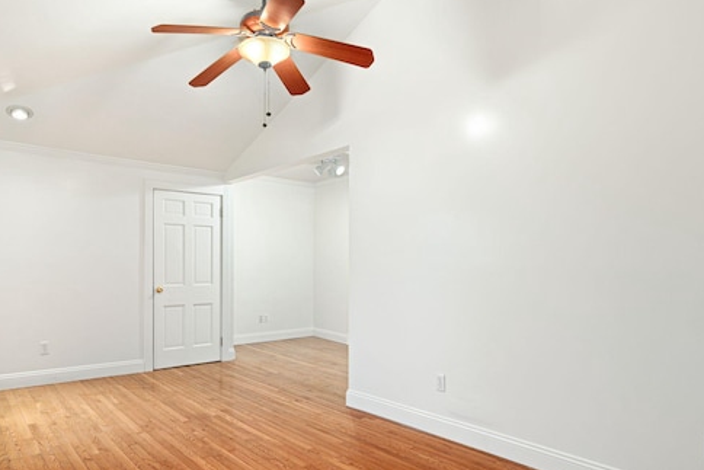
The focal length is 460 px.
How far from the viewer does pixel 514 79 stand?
295cm

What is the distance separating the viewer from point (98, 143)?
4549 mm

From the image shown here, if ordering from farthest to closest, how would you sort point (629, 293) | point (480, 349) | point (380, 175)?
1. point (380, 175)
2. point (480, 349)
3. point (629, 293)

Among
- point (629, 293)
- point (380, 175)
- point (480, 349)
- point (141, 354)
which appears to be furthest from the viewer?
point (141, 354)

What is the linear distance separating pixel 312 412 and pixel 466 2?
3.21m

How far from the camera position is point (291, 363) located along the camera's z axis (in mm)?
5488

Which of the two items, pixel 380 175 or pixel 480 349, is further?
pixel 380 175

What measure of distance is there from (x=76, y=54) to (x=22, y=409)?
2.87 metres

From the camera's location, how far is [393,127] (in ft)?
11.9

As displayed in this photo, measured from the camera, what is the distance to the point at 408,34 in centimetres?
350

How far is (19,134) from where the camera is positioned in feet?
13.6

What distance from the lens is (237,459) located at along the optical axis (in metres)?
2.78

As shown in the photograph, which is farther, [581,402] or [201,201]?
[201,201]

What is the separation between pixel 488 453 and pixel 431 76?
2586 mm

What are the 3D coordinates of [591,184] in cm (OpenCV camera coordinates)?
(131, -27, 263)

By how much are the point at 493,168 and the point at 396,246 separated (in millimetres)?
940

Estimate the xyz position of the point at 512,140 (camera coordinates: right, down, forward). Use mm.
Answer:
(991, -583, 2956)

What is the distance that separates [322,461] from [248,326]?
4.18m

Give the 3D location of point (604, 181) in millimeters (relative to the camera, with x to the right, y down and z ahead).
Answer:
(1350, -285, 2580)

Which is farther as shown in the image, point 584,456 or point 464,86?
point 464,86

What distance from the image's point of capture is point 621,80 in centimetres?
254

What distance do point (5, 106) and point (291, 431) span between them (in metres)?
3.58

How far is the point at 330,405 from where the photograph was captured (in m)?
3.89
